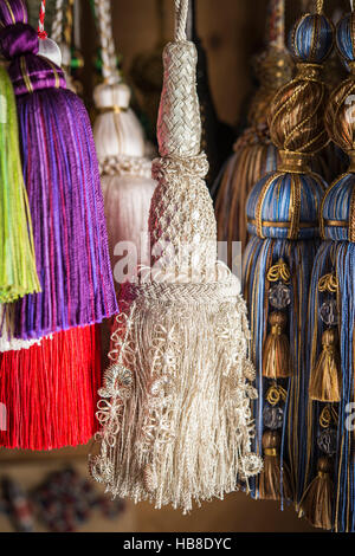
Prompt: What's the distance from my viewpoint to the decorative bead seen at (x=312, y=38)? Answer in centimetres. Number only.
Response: 54.0

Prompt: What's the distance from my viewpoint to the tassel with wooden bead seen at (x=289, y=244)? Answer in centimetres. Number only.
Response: 55.4

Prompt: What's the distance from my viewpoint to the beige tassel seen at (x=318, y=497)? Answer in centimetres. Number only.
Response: 54.1

